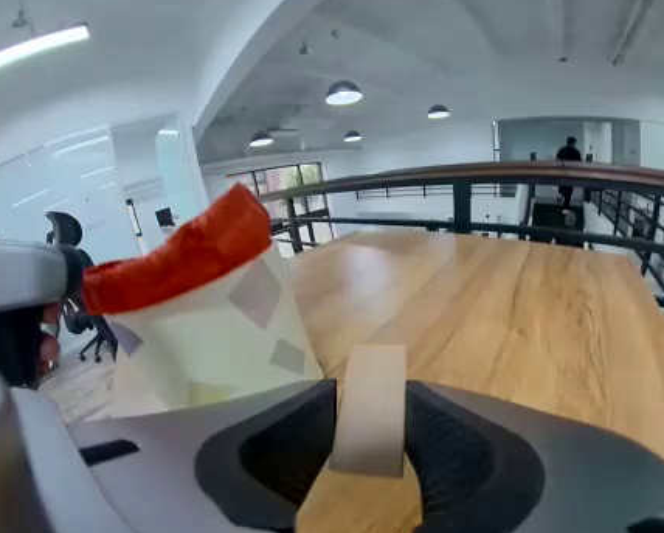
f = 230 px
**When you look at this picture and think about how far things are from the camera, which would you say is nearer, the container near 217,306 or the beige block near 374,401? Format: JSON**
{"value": "beige block"}

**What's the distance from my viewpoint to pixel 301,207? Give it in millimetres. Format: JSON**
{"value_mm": 7407}

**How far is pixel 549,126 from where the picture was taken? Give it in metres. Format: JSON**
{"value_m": 3.694}

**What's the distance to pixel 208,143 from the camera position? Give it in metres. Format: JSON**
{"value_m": 5.176}

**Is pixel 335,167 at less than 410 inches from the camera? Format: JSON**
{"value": true}

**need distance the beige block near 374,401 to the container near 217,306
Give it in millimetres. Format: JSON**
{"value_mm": 124}

